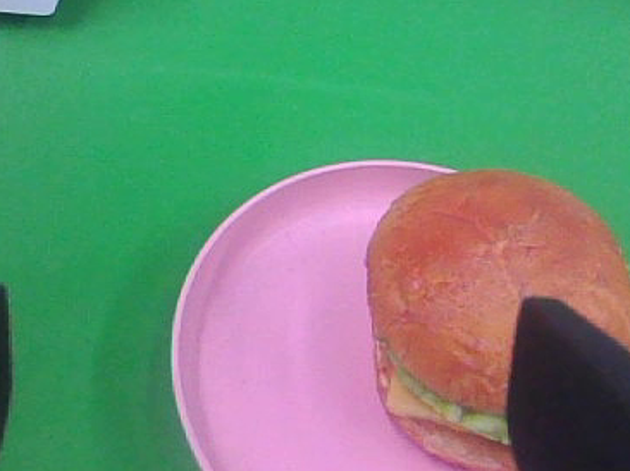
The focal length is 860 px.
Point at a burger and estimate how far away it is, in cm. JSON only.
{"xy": [494, 294], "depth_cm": 30.8}
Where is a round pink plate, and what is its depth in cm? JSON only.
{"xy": [288, 399], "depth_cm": 36.9}
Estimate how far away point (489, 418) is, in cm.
31.3
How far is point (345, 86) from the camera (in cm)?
52.0
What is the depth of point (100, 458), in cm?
35.5
